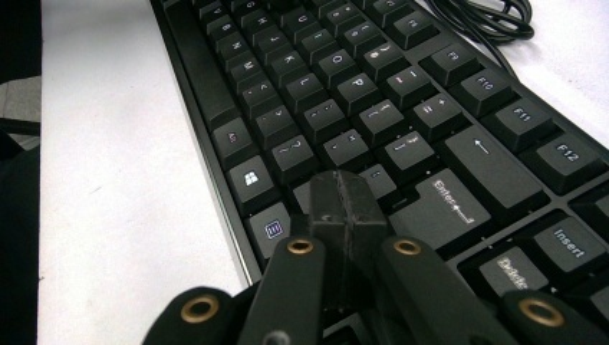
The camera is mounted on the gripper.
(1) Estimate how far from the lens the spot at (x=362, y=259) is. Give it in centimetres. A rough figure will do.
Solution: 7 centimetres
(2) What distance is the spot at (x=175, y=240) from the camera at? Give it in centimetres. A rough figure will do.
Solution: 14 centimetres
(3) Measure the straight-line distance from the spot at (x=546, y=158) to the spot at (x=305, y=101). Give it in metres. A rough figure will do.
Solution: 0.09 metres
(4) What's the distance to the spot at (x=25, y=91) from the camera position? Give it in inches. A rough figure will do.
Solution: 54 inches
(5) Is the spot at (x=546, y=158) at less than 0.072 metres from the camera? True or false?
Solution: false
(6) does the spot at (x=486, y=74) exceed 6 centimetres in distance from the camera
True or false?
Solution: true
